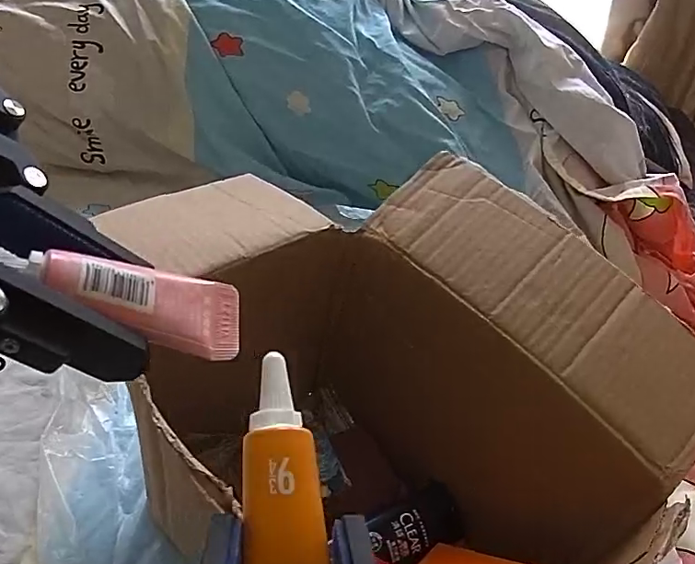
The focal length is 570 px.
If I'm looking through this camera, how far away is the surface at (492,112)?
61.0 cm.
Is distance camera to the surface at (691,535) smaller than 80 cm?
Yes.
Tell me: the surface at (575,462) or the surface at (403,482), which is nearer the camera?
The surface at (575,462).
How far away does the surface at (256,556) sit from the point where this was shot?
10.4 cm.
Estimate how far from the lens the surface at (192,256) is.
28.4 cm.
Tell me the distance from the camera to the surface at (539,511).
29.2 cm.
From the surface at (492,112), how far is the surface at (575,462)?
44.7 cm.
